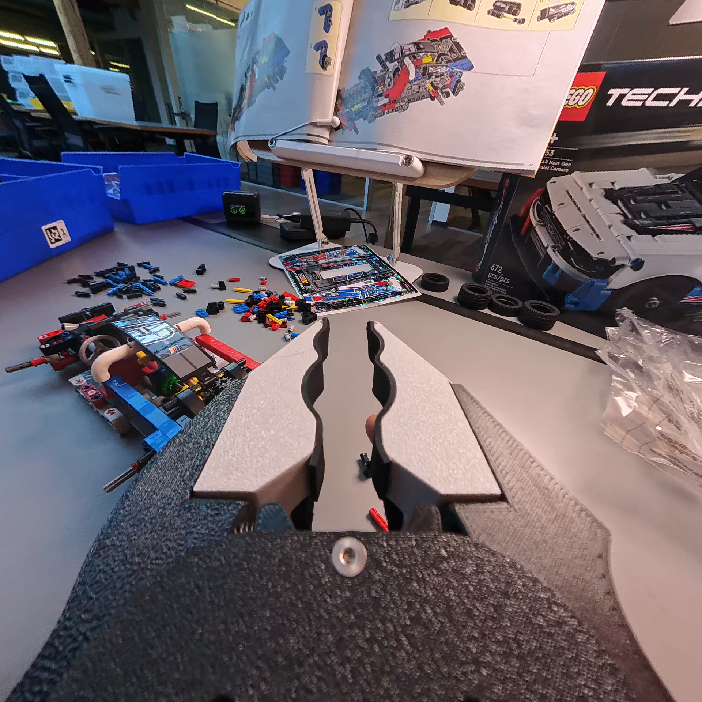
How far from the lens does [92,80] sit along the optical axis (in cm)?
307.1

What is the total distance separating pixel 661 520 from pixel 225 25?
681.6 cm

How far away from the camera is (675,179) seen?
284 mm

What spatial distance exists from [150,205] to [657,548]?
0.826 m

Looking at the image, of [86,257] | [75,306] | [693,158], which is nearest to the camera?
[693,158]

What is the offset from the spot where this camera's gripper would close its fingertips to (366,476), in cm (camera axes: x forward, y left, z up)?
(4.5, -1.0, -9.9)

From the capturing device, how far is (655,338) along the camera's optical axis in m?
0.272

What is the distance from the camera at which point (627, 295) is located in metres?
0.341

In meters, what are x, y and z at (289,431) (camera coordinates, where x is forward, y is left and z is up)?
(0.077, 0.016, -0.021)

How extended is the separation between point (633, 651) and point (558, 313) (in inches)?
15.82

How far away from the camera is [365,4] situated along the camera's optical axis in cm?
33.0

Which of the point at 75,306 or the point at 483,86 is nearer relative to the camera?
the point at 483,86

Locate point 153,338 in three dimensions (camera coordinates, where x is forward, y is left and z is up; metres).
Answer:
(0.191, 0.129, 0.008)

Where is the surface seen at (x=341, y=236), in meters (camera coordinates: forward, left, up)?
(0.630, 0.021, 0.245)

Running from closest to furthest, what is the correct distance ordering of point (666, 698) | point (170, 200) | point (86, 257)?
point (666, 698)
point (86, 257)
point (170, 200)

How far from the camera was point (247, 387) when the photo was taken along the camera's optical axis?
9.2 cm

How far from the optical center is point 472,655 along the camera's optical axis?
4.0cm

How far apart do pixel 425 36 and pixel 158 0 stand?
710.7cm

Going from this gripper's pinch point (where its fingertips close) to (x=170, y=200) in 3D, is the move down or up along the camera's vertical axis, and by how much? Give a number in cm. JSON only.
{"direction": "up", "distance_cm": 30.0}

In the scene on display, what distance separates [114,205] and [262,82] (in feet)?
1.338

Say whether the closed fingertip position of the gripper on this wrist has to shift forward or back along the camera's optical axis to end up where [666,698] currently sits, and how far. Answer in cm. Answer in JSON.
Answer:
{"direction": "back", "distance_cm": 11.3}

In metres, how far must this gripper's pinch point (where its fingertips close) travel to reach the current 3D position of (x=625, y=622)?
0.128

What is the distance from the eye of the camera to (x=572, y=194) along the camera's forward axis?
1.122 ft

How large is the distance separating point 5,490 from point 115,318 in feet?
0.383

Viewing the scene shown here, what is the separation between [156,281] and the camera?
1.303 feet

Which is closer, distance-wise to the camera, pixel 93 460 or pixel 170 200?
pixel 93 460

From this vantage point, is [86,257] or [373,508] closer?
[373,508]
